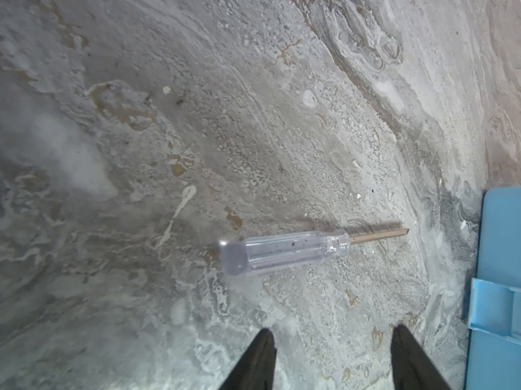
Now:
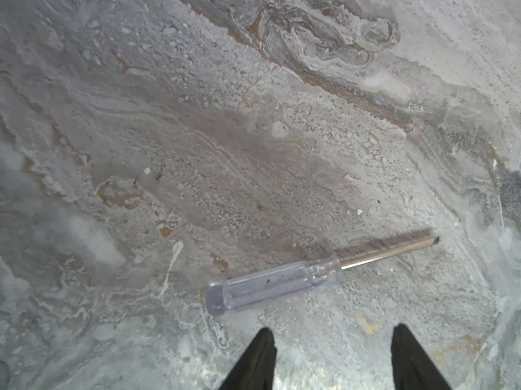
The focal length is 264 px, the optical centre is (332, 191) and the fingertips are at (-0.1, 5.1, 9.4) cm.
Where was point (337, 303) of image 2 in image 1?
[331, 276]
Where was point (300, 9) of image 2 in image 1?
out of view
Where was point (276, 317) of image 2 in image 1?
[279, 285]
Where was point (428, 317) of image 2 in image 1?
[390, 295]
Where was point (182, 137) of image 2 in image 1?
[215, 67]
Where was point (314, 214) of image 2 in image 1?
[325, 189]
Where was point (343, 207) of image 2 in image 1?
[348, 189]
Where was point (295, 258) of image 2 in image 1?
[304, 228]
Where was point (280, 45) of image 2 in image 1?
[321, 19]
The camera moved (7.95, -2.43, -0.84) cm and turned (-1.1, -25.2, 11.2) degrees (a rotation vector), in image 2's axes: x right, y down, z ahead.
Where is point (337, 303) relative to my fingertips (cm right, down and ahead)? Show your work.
Same point in image 1: (331, 276)
Lens distortion: small
Without the rotation = (331, 276) rotated by (1.1, 25.2, -11.2) degrees = (473, 266)
Disparity in x = 473 − 337 = 136 px
Pixels from centre = 473 − 332 = 141 px
Depth = (focal length × move right − pixels from centre × move ahead) ÷ disparity = (264 × 7.95 − 141 × (-0.84)) ÷ 136 = (2098.8 − (-118.44)) ÷ 136 = 2217.24 ÷ 136 = 16.3 cm
Right of the camera ≈ 0.3 cm
Down from the camera ≈ 6.5 cm
From the fingertips = (right, down, depth) − fingertips = (0.3, 6.5, 16.3) − (-0.1, 5.1, 9.4) = (0.4, 1.4, 6.9) cm
Between the fingers? no
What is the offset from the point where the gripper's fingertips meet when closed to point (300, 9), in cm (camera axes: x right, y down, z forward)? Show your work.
Same point in image 1: out of view, so can't triangulate
Depth ≈ 17.4 cm
Right of the camera ≈ -2.1 cm
Down from the camera ≈ -11.3 cm
From the fingertips = (right, down, depth) − fingertips = (-2.1, -11.3, 17.4) − (-0.1, 5.1, 9.4) = (-2.0, -16.4, 8.0) cm
Between the fingers? no
